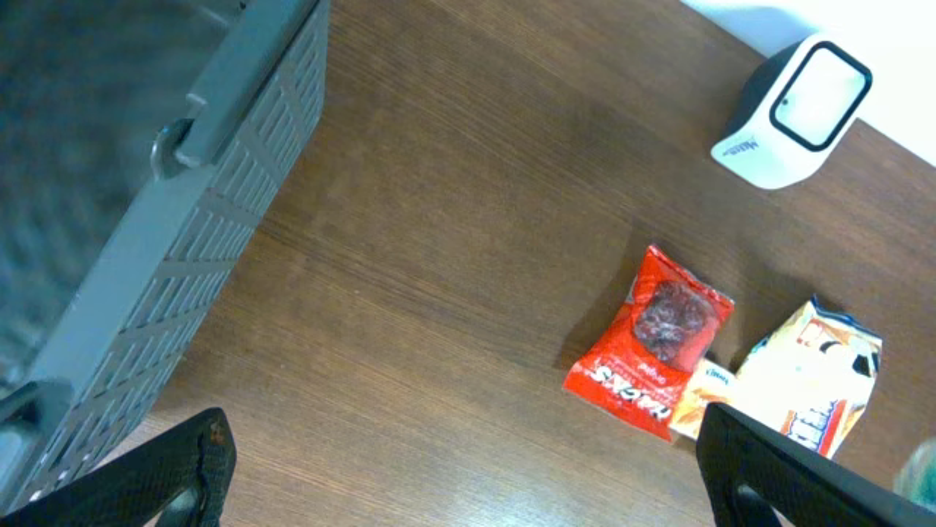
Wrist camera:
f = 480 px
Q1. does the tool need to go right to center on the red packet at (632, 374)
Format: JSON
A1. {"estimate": true}

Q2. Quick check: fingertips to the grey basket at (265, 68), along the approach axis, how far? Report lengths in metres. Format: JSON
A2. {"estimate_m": 0.101}

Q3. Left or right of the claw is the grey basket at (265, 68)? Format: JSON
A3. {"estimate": "left"}

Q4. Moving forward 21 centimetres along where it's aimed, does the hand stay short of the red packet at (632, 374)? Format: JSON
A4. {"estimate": true}

